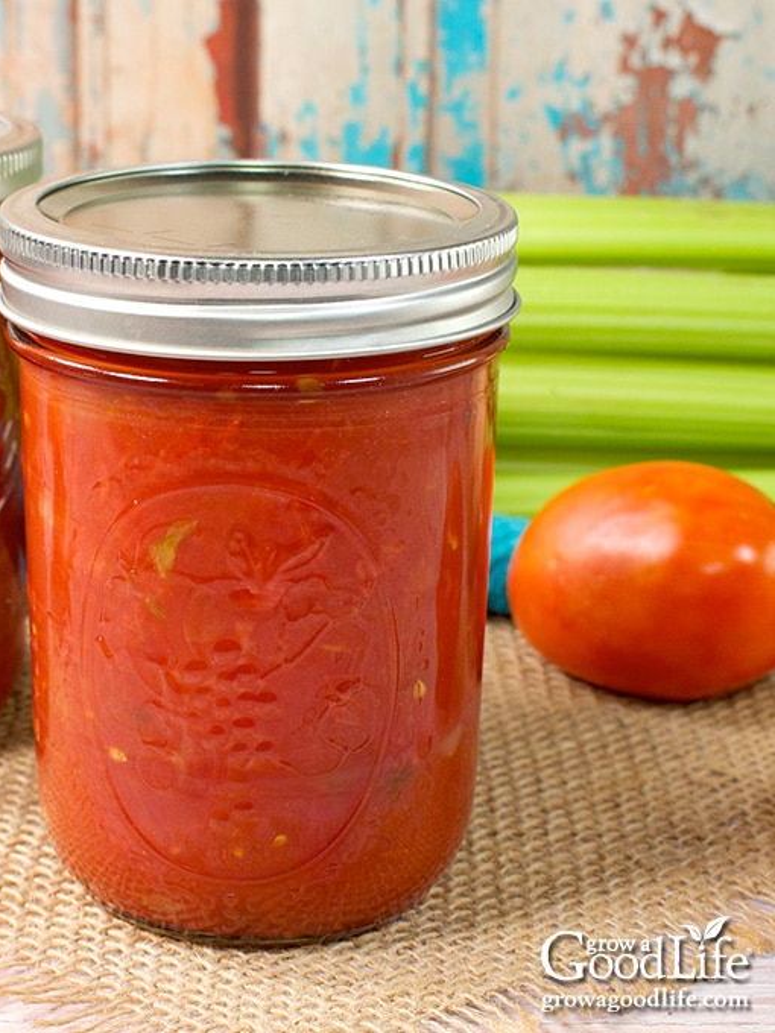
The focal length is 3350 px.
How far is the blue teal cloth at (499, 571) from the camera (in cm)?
71.0
